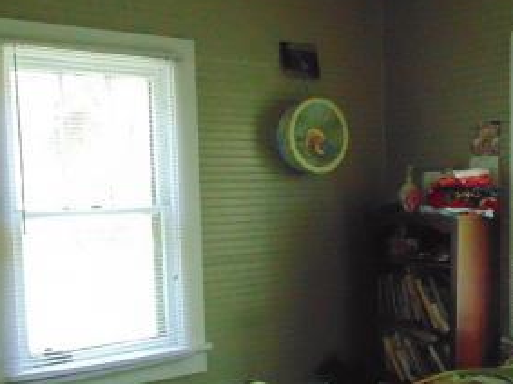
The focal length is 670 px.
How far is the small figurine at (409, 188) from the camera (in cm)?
320.9
